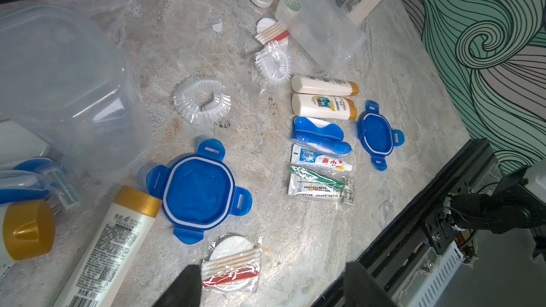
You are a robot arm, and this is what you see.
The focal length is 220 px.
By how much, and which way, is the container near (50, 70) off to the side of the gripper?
0.121m to the left
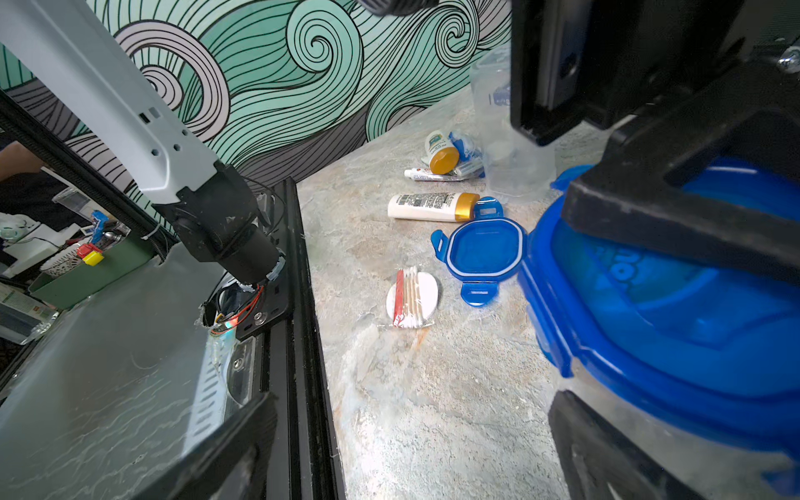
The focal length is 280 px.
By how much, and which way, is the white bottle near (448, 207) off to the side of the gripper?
0.047m to the right
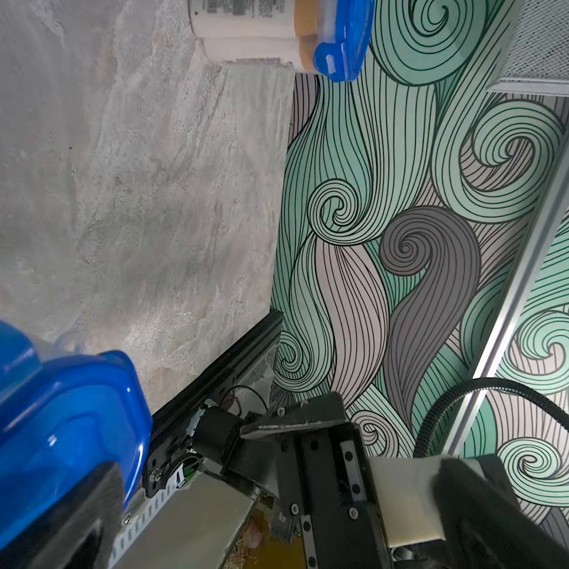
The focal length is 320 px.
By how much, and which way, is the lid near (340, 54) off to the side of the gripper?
0.048m to the right
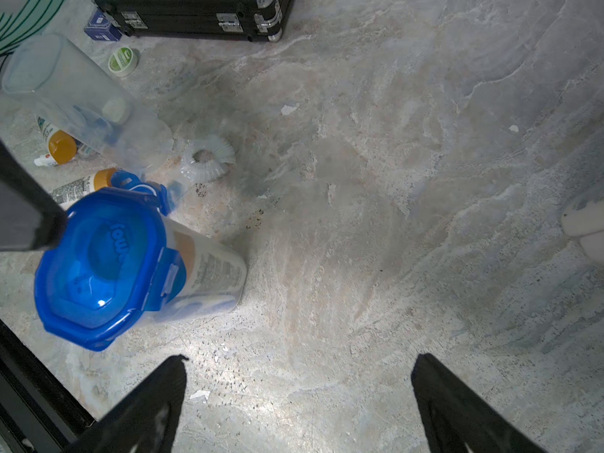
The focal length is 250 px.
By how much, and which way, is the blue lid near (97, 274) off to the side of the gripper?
0.112m to the left
